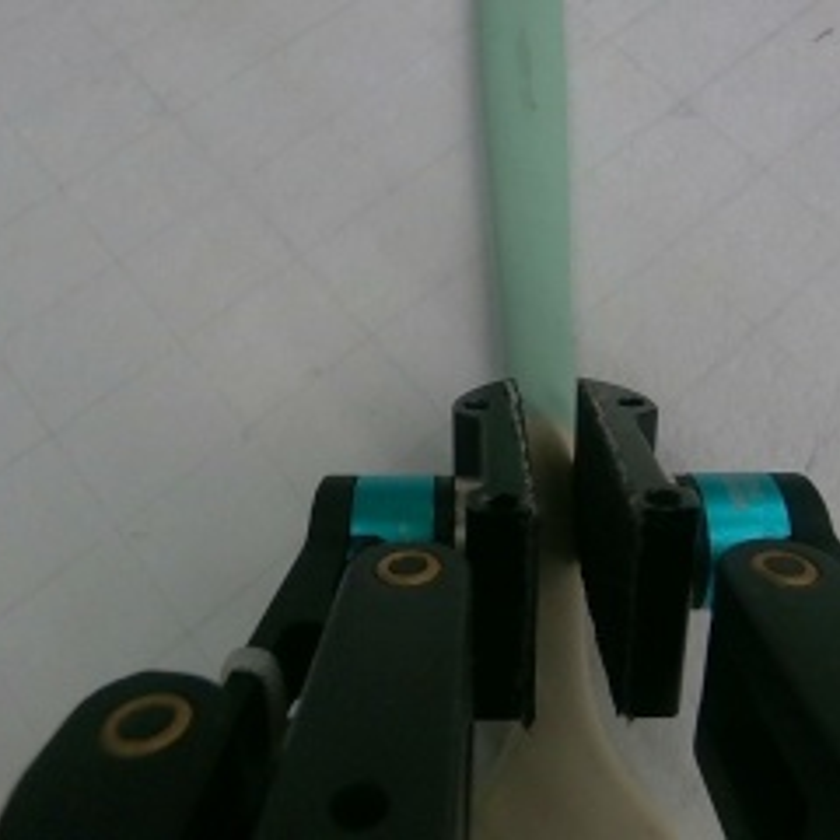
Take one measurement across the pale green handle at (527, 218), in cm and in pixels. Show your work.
Physical size ≈ 1.4 cm
Edges: (486, 220), (569, 216)
Size in pixels = sqrt((569 - 486)^2 + (220 - 216)^2) = 83 px
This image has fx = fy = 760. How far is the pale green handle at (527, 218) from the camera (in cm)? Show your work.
Distance from the camera = focal length * physical size / size in pixels = 760 * 1.4 / 83 = 12.8 cm
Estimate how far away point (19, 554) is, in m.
0.110
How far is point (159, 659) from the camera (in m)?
0.105
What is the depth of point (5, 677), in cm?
10.5
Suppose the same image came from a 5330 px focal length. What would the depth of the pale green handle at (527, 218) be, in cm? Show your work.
Distance from the camera = focal length * physical size / size in pixels = 5330 * 1.4 / 83 = 89.9 cm
